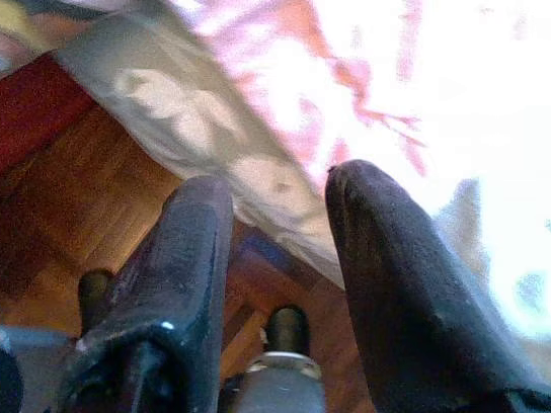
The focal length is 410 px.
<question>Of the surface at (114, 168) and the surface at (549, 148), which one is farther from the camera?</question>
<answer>surface at (114, 168)</answer>
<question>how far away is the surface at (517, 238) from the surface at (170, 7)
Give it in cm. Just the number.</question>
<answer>23.2</answer>
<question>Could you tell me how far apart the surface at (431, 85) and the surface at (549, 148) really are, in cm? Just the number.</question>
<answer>7.8</answer>
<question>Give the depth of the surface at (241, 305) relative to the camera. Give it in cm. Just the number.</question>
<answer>68.2</answer>
